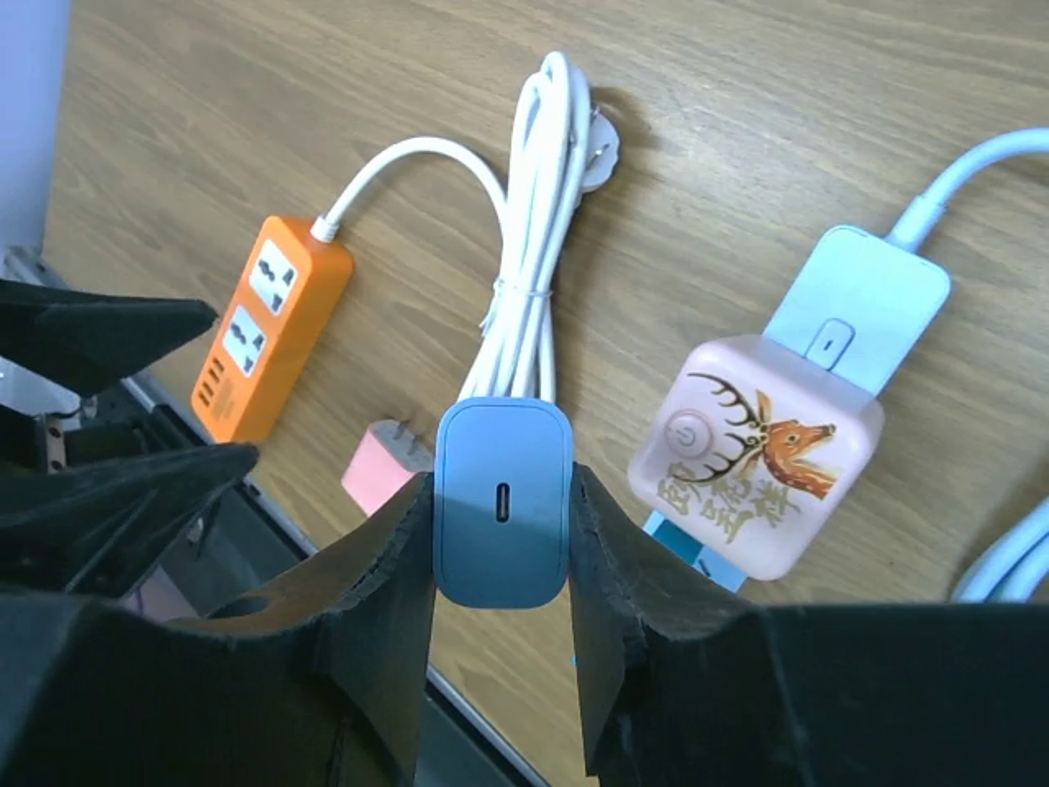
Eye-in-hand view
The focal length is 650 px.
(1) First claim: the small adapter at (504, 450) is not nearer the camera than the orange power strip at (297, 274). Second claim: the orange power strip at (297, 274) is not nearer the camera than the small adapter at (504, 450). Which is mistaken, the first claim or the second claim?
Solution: the first claim
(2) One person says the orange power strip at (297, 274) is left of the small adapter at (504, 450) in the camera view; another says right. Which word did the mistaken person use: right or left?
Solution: right
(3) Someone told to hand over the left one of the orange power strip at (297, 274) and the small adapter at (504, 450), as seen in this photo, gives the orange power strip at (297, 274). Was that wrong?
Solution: no
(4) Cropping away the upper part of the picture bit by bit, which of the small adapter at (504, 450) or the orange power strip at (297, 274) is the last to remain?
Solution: the small adapter
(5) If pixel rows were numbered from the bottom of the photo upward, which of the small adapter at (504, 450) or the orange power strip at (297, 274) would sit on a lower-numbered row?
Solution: the small adapter
